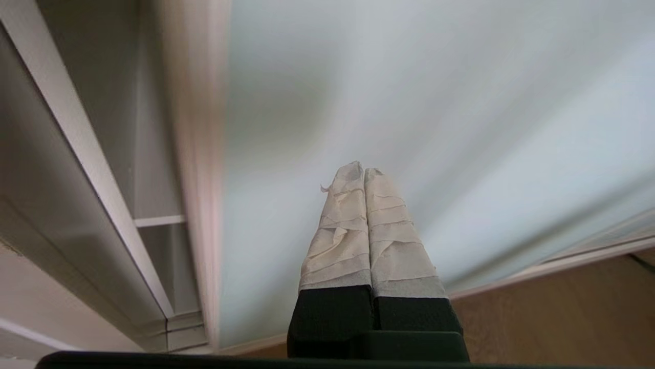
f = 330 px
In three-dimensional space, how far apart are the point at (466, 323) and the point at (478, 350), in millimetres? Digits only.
84
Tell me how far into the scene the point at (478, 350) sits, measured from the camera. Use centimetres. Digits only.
104.7
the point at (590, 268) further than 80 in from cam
No.
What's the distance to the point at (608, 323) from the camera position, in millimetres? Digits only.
1268
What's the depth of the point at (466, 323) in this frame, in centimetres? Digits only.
107.9
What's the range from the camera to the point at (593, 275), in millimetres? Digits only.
1382
